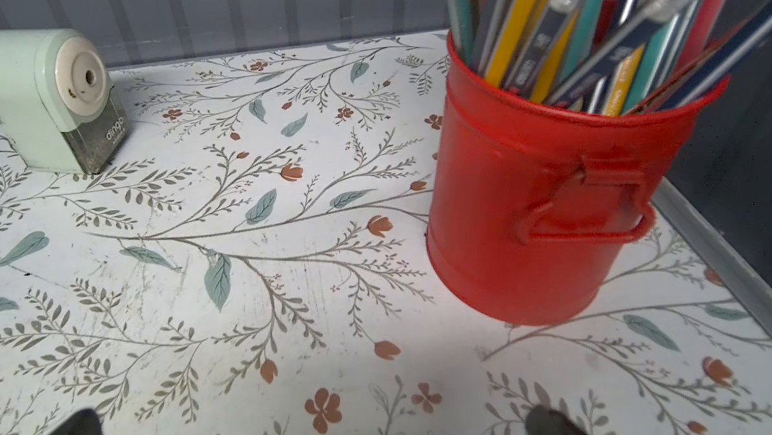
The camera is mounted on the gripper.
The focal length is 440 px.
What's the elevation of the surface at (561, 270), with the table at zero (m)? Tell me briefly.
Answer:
Its height is 0.044m.
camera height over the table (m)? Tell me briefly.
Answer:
It's 0.199m up.
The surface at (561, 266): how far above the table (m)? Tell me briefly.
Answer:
It's 0.047m up.
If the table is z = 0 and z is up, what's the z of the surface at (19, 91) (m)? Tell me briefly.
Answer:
It's 0.065m up.
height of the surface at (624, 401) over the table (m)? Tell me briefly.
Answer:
Its height is 0.000m.
